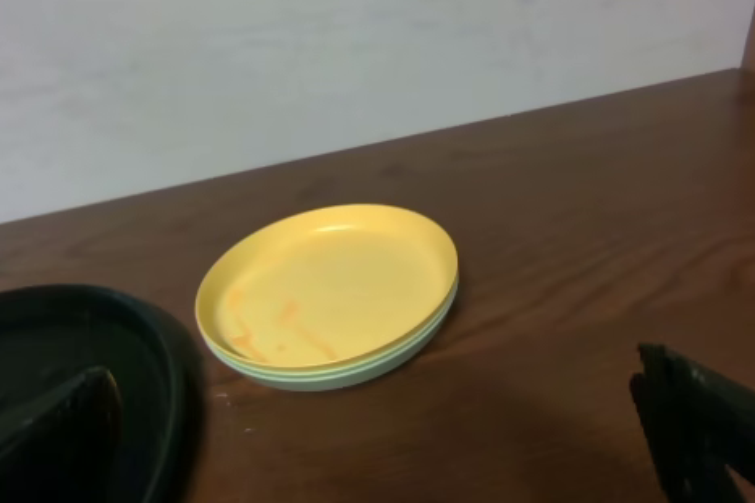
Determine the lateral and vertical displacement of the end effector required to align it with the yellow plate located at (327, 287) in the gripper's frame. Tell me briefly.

Move 29 millimeters left and 147 millimeters down.

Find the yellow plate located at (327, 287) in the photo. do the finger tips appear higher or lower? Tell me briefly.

The finger tips are lower in the photo.

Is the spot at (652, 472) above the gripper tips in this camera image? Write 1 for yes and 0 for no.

0.

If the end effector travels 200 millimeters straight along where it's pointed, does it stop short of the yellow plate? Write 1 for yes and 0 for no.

1

